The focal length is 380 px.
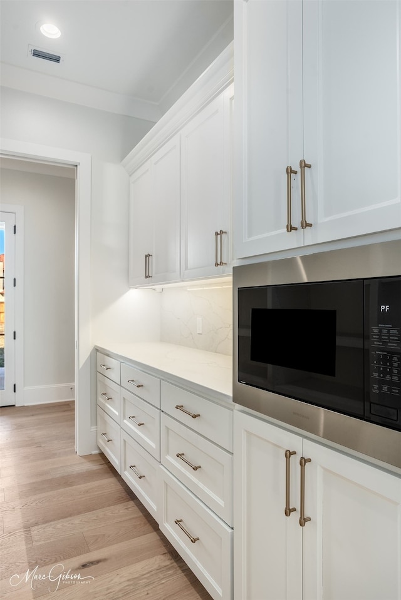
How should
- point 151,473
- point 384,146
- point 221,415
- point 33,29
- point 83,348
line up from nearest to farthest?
1. point 384,146
2. point 221,415
3. point 151,473
4. point 33,29
5. point 83,348

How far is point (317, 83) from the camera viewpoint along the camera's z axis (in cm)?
102

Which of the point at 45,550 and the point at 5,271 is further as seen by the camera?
the point at 5,271

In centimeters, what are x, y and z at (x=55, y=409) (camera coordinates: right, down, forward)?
(-165, 124, 436)

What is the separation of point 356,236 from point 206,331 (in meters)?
1.85

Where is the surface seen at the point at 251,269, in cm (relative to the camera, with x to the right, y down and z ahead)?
(17, -10, 126)

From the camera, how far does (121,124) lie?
3.23m

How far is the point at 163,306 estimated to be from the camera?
337 cm

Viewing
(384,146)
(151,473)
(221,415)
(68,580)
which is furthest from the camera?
(151,473)

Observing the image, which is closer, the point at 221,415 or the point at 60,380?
the point at 221,415

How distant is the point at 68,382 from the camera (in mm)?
4734

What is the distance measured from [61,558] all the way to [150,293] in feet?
6.60

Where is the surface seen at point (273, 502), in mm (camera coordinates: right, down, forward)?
(218, 605, 1149)

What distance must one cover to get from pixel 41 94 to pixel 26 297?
7.86 ft

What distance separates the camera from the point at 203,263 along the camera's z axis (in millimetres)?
2010

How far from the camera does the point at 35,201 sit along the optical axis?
15.1ft

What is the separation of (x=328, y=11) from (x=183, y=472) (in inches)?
66.9

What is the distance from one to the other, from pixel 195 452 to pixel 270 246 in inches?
36.3

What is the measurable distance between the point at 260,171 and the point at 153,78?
7.02 ft

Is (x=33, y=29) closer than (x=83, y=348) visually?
Yes

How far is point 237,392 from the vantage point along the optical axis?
131 cm

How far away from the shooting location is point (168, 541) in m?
1.93

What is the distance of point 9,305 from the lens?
4496 millimetres
